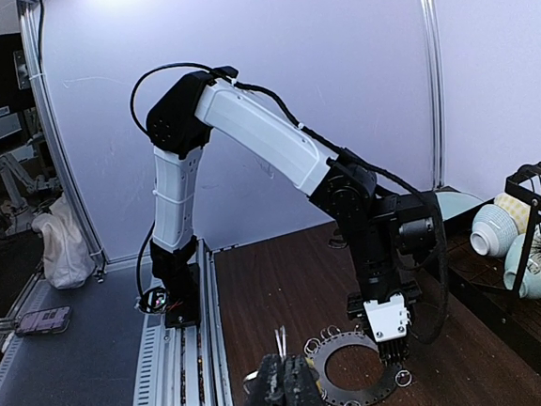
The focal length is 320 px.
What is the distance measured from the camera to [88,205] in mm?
729

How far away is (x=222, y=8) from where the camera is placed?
0.615 m

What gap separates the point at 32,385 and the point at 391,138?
3.382 ft

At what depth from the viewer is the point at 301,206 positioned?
857 millimetres

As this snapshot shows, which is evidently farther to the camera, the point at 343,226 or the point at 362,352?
the point at 362,352

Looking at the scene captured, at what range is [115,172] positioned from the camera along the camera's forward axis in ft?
2.339

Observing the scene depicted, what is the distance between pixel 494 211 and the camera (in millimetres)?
488

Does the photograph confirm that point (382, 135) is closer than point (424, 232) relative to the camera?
No

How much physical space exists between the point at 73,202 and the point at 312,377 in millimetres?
811

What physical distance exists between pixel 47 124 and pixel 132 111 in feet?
0.872

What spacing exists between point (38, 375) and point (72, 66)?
663 mm

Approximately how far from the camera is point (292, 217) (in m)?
0.857

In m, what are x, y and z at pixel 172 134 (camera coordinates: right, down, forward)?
(-0.129, -0.089, 0.398)

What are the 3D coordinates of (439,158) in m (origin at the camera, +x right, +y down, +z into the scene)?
(0.510, -0.134, 0.867)

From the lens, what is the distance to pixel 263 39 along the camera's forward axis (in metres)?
0.664

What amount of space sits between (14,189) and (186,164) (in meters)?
1.124

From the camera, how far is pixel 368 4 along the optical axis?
672 mm

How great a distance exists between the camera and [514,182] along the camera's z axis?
30.7 centimetres

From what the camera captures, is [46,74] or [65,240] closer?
[46,74]

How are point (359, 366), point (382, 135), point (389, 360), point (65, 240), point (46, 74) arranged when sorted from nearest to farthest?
point (389, 360)
point (359, 366)
point (46, 74)
point (65, 240)
point (382, 135)

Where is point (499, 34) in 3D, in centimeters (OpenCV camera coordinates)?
(51.0, -37.6, 51.4)

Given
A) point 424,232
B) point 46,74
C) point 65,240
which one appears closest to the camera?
point 424,232

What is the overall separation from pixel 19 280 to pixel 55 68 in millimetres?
669
